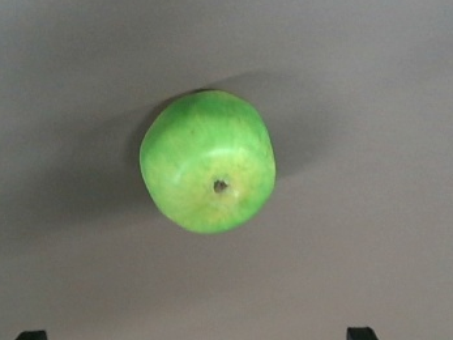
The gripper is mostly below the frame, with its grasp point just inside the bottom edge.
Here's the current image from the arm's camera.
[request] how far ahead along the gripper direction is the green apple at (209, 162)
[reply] 0.112 m.
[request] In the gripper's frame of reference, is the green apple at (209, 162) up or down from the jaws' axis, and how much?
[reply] Up 0.042 m.
